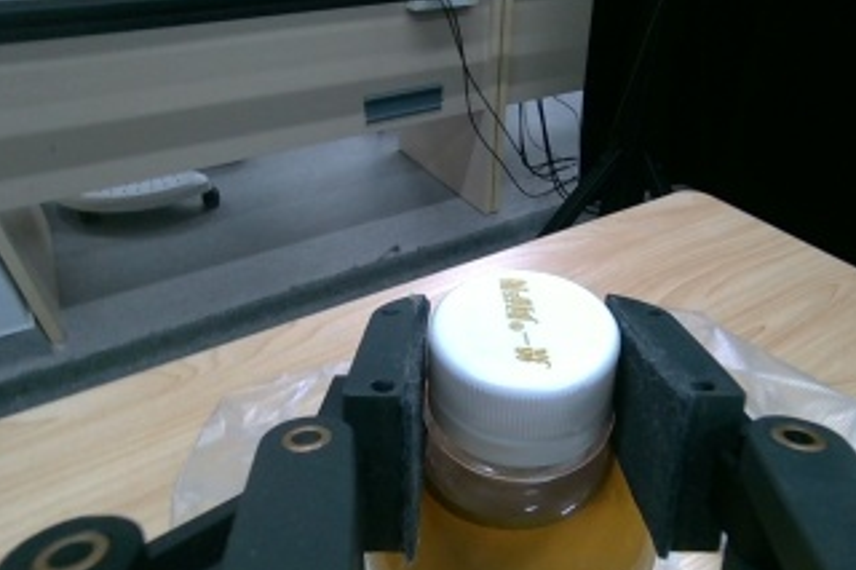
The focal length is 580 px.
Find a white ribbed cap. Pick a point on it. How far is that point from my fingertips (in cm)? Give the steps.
Where the fingertips would meet: at (505, 349), depth ≈ 11.4 cm
White ribbed cap: at (522, 335), depth ≈ 8.4 cm
Ahead = object depth − fingertip depth = 8.4 − 11.4 = -3.0 cm
Right of the fingertips ≈ 0.0 cm
Down from the fingertips ≈ -0.4 cm
Distance = √(ahead² + right² + down²) = √((-3.0)² + 0.0² + (-0.4)²) = 3.0 cm
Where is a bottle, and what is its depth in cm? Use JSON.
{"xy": [536, 557], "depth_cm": 8.1}
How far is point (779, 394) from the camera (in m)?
0.272
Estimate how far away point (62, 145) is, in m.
1.121
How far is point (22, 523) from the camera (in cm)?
29.3
